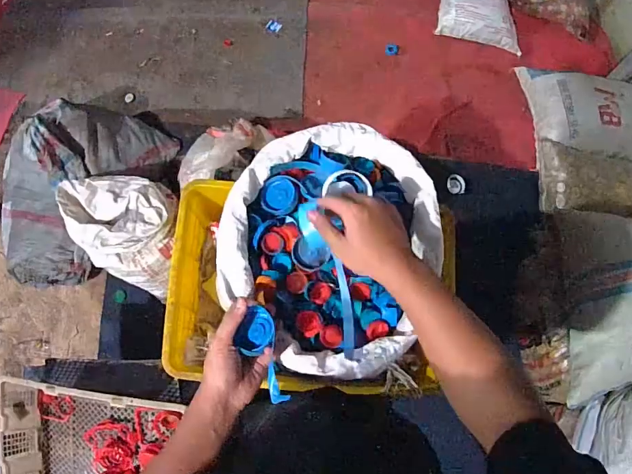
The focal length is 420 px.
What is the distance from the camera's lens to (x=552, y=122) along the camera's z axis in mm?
1443

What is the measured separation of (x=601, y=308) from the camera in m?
0.973

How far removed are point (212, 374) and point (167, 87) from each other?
1472 mm

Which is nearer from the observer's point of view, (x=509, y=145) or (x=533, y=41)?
(x=509, y=145)

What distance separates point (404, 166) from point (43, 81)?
5.963 feet

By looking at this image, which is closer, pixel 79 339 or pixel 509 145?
pixel 79 339

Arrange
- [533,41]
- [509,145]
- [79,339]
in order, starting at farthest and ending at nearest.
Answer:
[533,41] → [509,145] → [79,339]

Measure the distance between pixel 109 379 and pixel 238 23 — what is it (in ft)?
5.268

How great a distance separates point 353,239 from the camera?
1.642ft

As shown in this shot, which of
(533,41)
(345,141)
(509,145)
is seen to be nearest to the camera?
(345,141)

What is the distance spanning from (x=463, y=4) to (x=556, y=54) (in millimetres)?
635

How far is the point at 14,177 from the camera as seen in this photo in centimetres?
111.7

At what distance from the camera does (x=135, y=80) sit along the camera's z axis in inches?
63.71

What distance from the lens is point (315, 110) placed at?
1.595 m

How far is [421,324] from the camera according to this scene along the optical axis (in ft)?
1.515

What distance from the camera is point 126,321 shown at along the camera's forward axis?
1.398 m

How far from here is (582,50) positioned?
5.865ft

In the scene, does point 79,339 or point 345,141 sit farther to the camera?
point 79,339

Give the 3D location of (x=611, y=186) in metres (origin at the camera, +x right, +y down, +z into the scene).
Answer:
(1.148, -0.184, 1.323)

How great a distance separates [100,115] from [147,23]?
77.2 cm

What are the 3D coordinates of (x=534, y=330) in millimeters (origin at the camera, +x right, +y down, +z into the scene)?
(718, 310, 1222)

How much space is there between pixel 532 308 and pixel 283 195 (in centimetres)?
100.6

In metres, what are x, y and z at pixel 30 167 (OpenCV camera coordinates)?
(-0.920, -0.218, 1.114)
